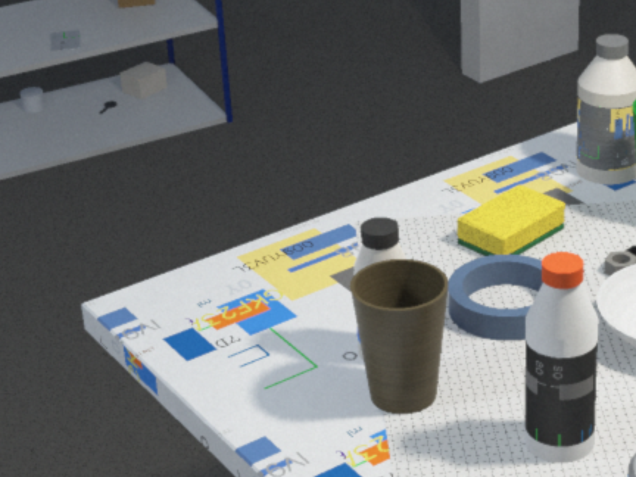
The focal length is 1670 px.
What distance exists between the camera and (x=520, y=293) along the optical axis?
1.441m

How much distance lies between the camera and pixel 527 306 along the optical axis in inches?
54.24

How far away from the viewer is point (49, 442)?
2.389 metres

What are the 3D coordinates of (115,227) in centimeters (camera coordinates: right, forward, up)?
(-35.1, 292.0, 1.9)

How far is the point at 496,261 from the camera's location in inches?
56.84

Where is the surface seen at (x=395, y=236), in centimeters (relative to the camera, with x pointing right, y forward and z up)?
(6.1, 131.2, 0.2)

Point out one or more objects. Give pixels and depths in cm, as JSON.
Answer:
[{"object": "bottle", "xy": [561, 364], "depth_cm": 119.1}]

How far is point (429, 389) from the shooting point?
4.247ft

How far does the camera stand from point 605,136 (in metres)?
1.577

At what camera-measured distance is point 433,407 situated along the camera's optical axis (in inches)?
51.38

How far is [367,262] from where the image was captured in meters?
1.319
